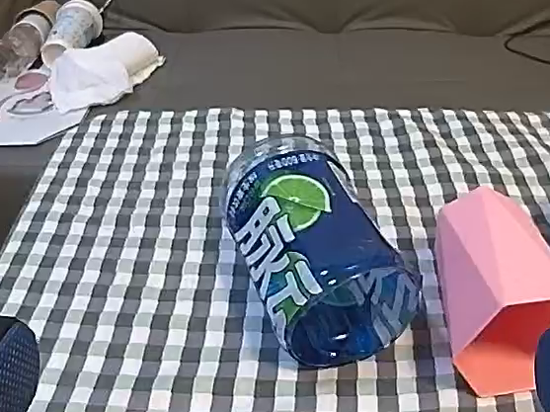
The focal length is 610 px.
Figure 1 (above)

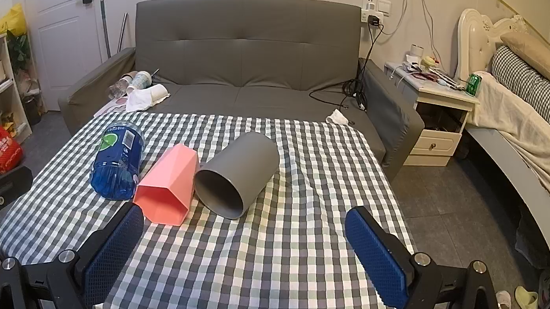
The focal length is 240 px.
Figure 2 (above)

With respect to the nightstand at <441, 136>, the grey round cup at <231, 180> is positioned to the left in the frame.
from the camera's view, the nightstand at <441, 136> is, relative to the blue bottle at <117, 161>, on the right.
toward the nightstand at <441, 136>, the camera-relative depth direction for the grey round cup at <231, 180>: farther
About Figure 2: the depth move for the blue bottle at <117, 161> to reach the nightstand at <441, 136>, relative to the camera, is farther
